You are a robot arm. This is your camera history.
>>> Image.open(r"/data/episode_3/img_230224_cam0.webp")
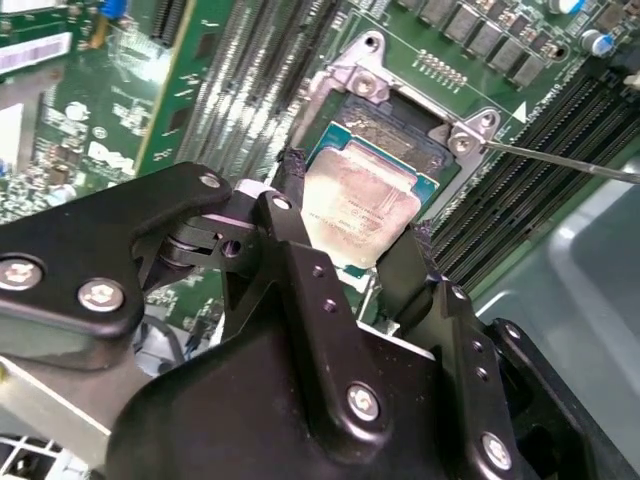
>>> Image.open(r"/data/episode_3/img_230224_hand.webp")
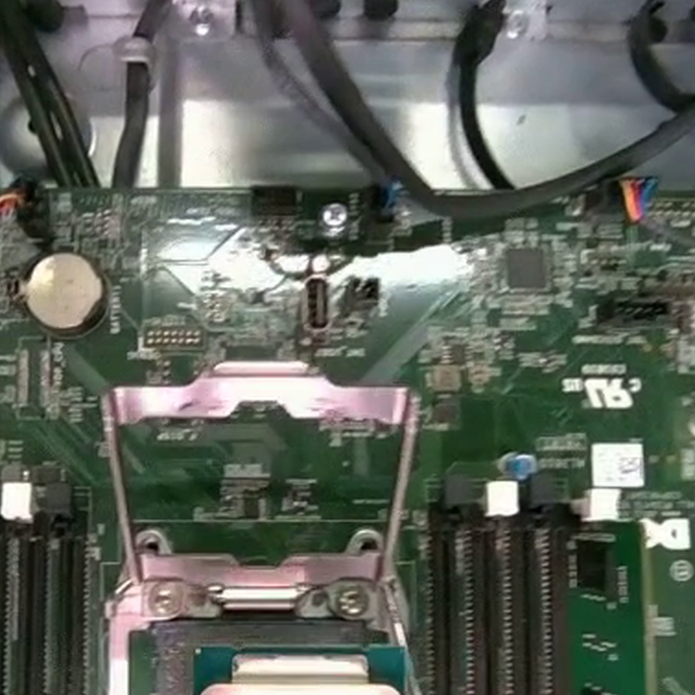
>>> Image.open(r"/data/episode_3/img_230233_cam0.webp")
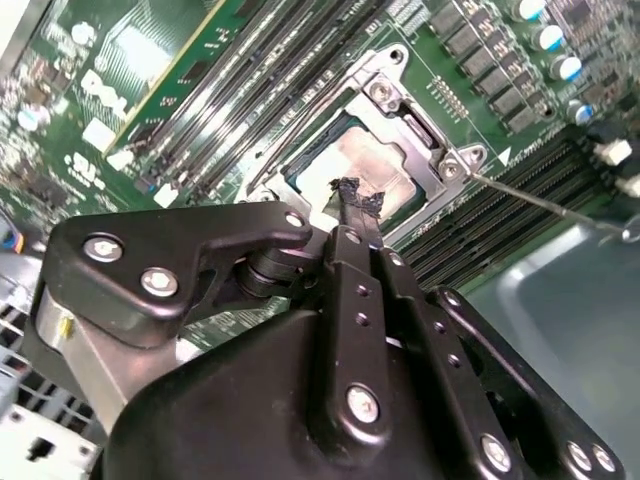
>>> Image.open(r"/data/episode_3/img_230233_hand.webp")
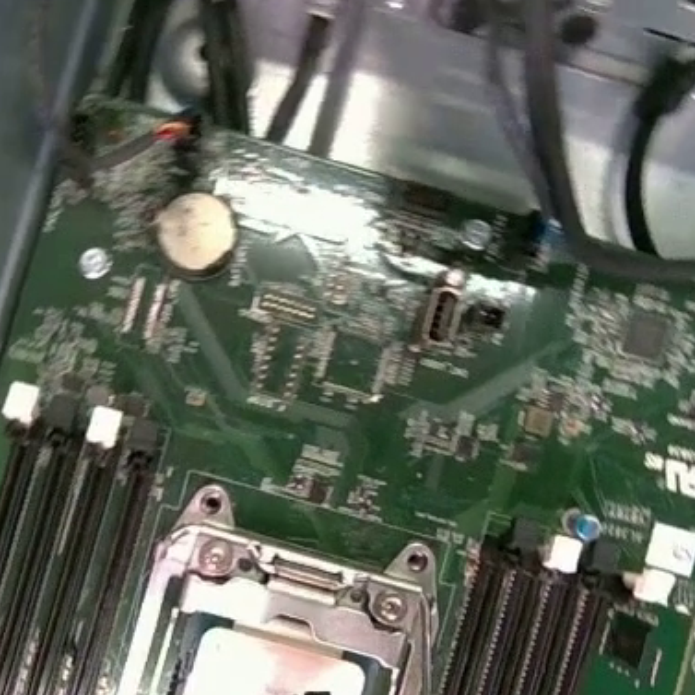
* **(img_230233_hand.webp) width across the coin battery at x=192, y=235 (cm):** 2
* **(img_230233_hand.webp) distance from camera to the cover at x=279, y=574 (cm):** 19
